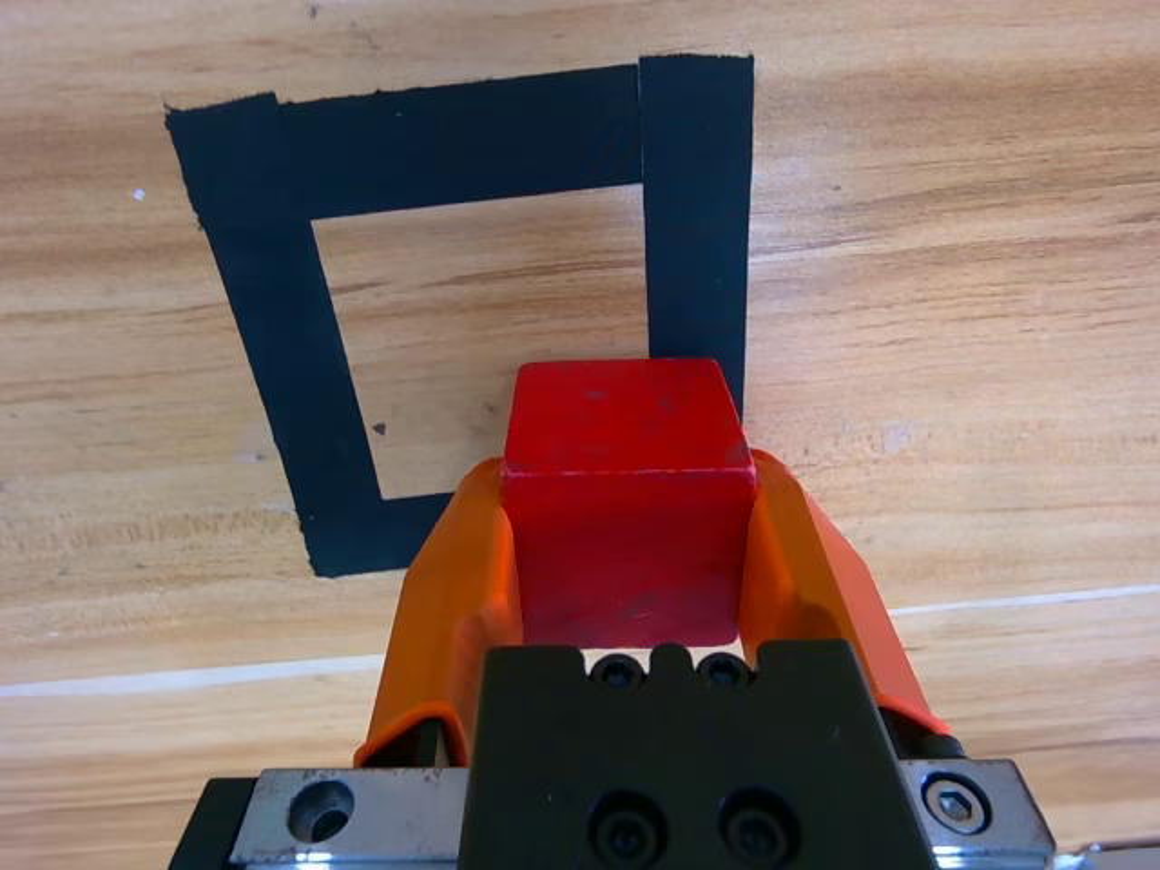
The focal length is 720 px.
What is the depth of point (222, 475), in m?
0.157
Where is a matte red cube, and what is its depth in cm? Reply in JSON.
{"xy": [629, 479], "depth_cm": 10.9}
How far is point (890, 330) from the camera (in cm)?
14.6
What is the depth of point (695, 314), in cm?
14.3
